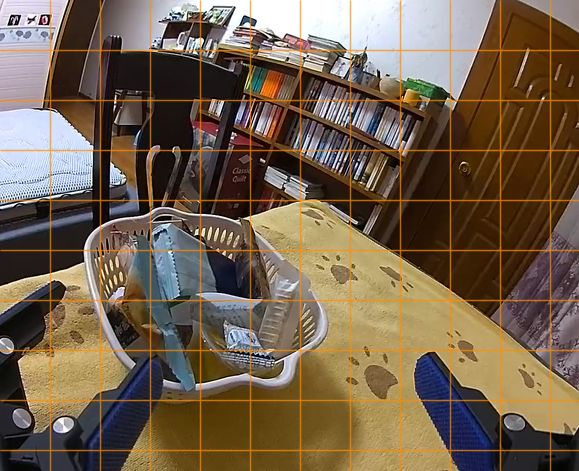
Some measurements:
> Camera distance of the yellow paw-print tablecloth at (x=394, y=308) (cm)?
roughly 41.5 centimetres
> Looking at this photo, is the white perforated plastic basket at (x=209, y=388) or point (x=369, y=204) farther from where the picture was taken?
point (x=369, y=204)
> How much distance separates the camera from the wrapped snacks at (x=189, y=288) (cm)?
roughly 19.5 centimetres
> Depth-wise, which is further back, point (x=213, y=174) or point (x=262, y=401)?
point (x=213, y=174)
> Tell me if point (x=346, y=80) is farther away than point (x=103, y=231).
yep
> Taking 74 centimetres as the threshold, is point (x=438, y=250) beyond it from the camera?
yep
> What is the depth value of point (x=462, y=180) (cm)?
roughly 155.8 centimetres
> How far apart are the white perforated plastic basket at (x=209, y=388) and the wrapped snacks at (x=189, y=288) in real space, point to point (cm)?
roughly 6.9 centimetres
